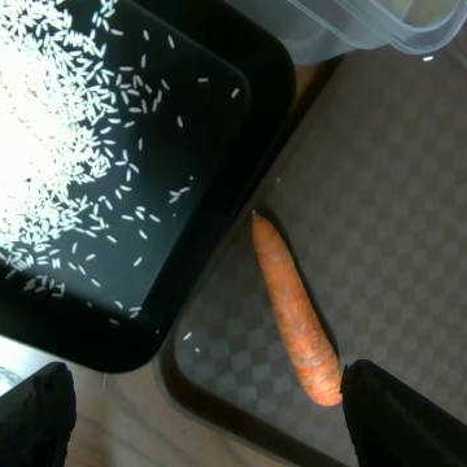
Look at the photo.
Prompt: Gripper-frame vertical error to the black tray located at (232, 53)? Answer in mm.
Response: 60 mm up

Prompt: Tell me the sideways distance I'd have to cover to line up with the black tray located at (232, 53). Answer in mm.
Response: 15 mm to the right

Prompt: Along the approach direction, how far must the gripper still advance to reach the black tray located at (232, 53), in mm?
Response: 176 mm

